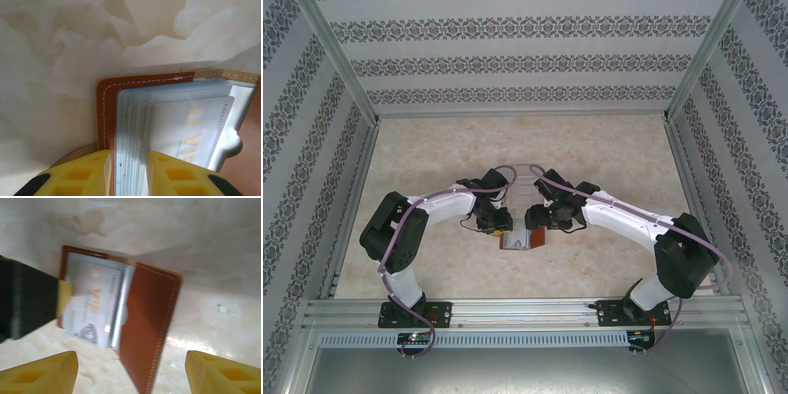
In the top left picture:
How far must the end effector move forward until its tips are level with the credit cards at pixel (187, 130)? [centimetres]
It's 0.8 centimetres.

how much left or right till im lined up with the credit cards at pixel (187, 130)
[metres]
For the credit cards at pixel (187, 130): 0.035 metres to the right.

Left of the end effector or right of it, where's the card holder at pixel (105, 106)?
Left, I think.

